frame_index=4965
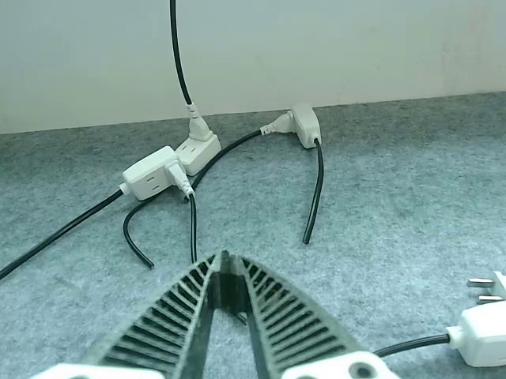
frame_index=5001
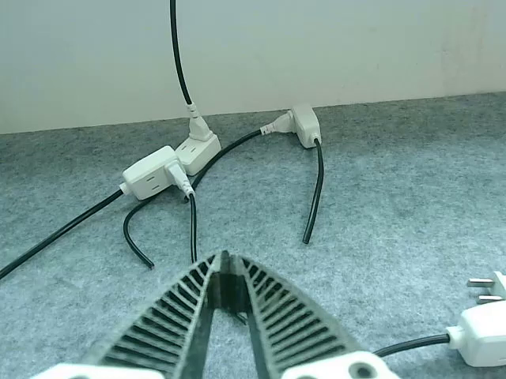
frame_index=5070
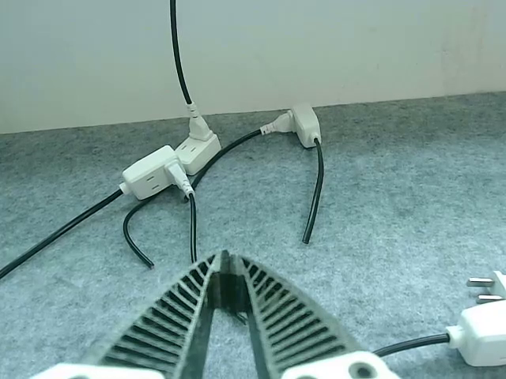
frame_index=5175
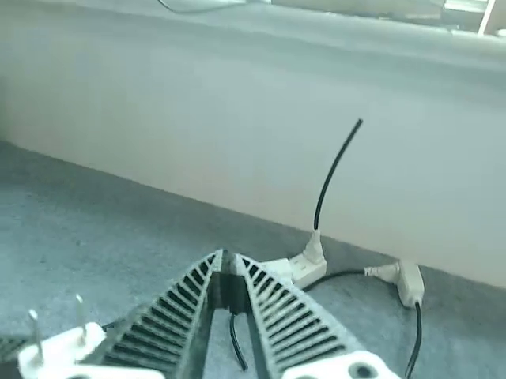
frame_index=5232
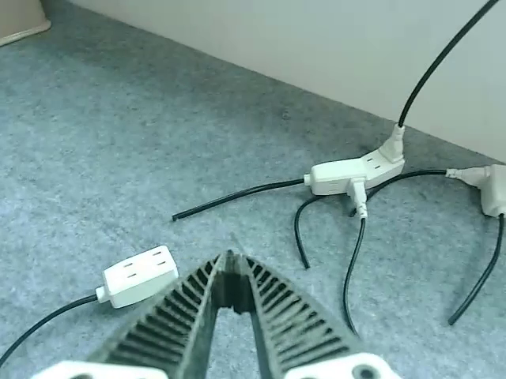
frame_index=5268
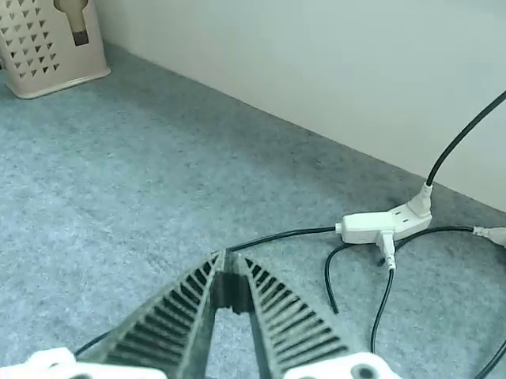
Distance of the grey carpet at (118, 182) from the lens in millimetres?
406 millimeters

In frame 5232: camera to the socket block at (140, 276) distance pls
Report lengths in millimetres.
253 millimeters

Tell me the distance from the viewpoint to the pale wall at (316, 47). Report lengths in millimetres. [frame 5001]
392 millimeters

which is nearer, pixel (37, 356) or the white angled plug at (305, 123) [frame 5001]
pixel (37, 356)

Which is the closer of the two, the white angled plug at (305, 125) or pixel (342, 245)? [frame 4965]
pixel (342, 245)

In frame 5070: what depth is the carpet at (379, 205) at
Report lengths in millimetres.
288 millimeters

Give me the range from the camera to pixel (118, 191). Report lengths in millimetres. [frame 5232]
327 millimeters

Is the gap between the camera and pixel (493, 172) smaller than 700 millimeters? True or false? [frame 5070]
true

